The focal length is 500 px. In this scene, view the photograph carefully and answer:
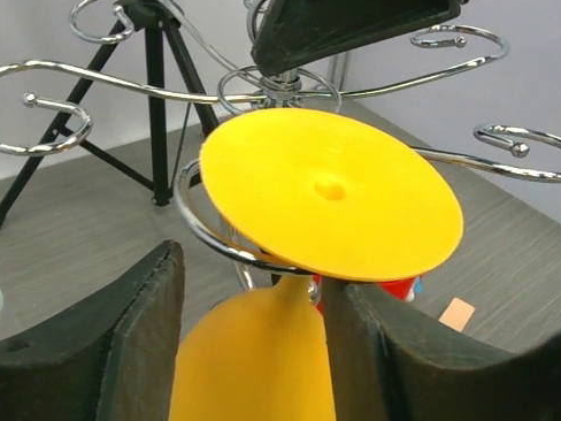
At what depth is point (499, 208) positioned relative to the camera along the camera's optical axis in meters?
0.72

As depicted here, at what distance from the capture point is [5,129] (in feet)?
2.12

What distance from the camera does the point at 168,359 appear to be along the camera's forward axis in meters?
0.12

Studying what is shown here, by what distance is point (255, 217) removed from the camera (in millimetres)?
118

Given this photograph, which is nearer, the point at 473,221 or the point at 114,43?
the point at 114,43

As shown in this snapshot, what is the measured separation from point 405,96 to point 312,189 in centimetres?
81.7

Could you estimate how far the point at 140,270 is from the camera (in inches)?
4.75

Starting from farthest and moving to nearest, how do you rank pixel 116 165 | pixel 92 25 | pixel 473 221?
1. pixel 473 221
2. pixel 92 25
3. pixel 116 165

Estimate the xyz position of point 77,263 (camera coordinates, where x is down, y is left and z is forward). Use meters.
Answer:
(0.061, 0.231, 0.557)

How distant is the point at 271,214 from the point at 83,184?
0.61m

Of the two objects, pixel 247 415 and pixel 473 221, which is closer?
pixel 247 415

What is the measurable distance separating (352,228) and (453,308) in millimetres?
467

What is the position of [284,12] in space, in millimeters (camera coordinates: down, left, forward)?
(-78, -2, 193)

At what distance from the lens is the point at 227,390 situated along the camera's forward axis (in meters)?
0.17

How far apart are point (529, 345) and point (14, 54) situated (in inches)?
27.27

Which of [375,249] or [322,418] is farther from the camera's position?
[322,418]

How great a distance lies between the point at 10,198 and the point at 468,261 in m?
0.56

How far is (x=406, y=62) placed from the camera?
0.88 meters

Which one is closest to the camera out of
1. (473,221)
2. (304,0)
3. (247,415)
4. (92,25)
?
(247,415)

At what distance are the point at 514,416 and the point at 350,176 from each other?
0.327ft

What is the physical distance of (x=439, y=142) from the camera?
871 mm

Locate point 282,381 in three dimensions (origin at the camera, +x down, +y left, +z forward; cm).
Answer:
(5.6, 0.0, 16.3)

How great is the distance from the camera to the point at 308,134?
0.15 m
